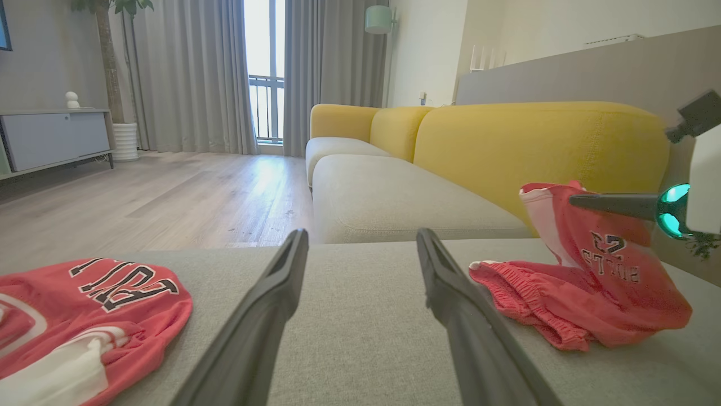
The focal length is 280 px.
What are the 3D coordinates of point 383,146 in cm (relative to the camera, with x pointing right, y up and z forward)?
(19.3, 58.8, 235.4)

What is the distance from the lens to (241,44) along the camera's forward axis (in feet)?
10.489

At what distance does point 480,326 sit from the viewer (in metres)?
0.066

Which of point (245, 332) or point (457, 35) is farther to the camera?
point (457, 35)

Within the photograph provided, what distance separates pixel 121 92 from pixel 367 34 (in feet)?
9.200

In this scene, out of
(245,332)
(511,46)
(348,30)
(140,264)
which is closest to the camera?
(245,332)

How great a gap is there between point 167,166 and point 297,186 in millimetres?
1407

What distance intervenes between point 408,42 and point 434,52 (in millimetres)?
714

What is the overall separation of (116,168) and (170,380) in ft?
10.036

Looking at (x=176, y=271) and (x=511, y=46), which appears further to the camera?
(x=511, y=46)

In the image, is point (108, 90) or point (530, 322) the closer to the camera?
point (530, 322)

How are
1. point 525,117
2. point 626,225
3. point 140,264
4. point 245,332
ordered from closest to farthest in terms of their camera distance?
point 245,332
point 626,225
point 140,264
point 525,117

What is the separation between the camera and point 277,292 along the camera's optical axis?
73 mm

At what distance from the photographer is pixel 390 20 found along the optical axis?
291.6 cm

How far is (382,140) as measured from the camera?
239.7 cm

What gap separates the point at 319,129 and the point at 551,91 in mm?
2129

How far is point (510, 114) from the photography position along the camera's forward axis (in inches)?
37.52

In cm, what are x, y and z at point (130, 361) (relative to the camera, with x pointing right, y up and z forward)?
(-17.5, -11.2, 20.0)

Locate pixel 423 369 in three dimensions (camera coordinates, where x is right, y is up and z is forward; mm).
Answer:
(54, -133, 234)

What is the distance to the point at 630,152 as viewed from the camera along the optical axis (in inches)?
26.06

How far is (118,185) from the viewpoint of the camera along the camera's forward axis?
1.939m

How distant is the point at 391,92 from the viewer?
3262 mm

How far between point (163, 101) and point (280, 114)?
1.368 m
